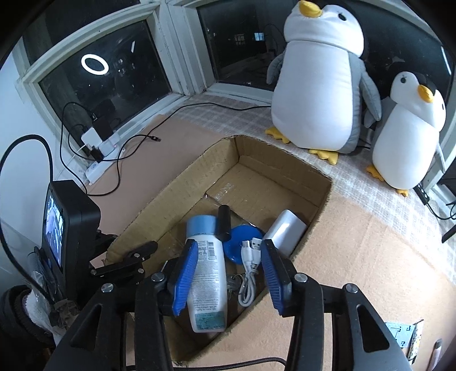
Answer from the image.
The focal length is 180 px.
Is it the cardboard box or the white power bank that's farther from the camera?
cardboard box
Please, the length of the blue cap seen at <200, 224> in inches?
1.5
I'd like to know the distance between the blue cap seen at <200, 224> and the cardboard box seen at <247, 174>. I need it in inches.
4.5
